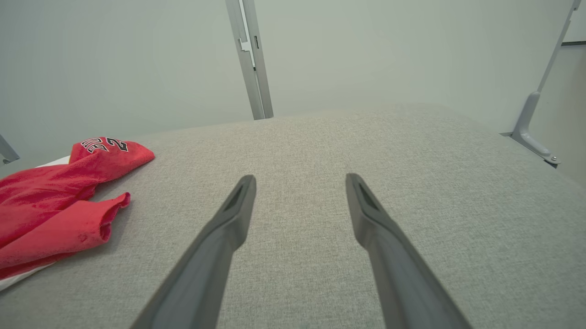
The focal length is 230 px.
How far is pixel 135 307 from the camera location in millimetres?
182

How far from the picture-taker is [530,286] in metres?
0.16

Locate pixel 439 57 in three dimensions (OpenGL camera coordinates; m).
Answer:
(0.481, 0.348, -0.715)

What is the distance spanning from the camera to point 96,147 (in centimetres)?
29.4

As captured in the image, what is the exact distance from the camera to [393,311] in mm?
59

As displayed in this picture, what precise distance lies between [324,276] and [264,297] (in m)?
0.05

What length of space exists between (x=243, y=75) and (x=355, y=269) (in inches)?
27.05

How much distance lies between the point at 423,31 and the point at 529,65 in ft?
1.41

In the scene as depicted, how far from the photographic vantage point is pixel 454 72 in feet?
2.43

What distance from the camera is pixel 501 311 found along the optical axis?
0.15 metres

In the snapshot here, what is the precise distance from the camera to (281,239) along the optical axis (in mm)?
217

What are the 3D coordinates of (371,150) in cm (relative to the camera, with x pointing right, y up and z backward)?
(11.6, 1.9, -32.4)

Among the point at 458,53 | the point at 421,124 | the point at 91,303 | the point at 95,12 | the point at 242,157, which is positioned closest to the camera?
the point at 91,303

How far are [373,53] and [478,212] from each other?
0.63 metres

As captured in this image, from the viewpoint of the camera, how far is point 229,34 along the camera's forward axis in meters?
0.66

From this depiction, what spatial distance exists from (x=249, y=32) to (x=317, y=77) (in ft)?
0.82

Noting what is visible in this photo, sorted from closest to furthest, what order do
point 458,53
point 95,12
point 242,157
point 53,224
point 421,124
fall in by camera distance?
point 53,224 → point 242,157 → point 421,124 → point 95,12 → point 458,53

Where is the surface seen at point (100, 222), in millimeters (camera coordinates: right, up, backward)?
(-192, -58, -219)

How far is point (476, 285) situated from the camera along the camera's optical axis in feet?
0.56

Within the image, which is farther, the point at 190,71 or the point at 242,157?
the point at 190,71

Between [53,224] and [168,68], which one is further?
[168,68]

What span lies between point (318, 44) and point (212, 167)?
0.56 m

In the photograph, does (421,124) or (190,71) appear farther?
(190,71)
